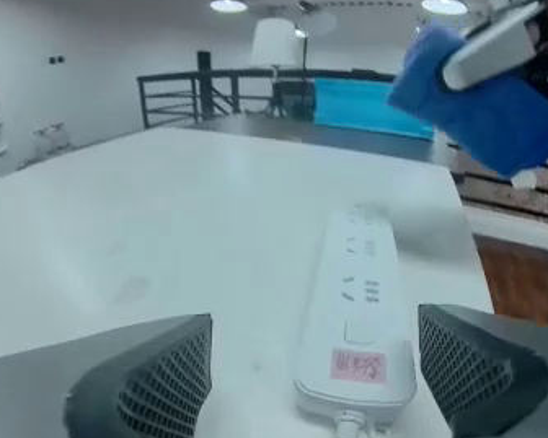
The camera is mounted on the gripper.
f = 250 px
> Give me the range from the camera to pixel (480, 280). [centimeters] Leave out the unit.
16.1
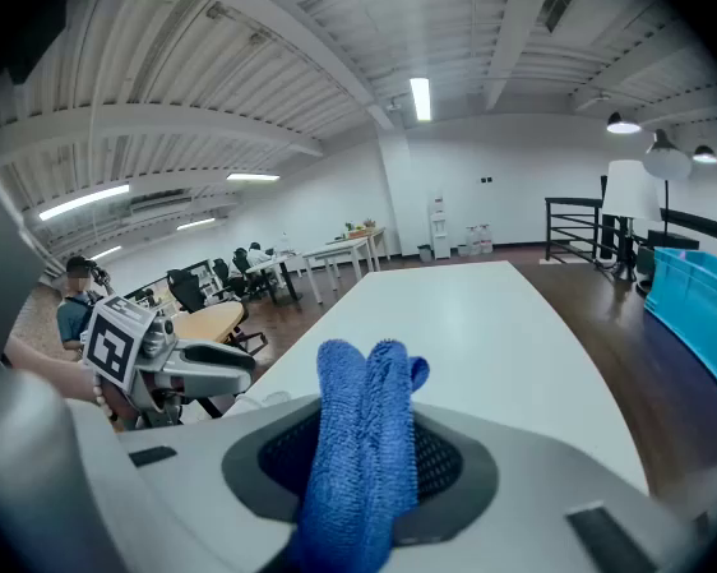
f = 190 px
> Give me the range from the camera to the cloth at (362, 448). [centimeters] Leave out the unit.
5.8
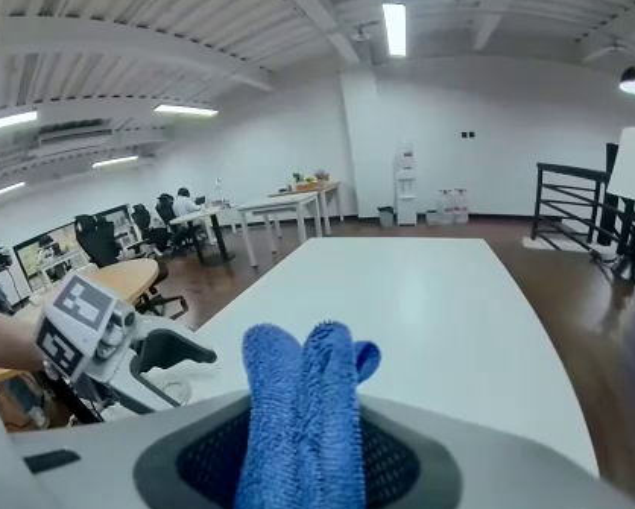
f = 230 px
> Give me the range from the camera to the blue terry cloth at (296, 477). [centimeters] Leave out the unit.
5.0
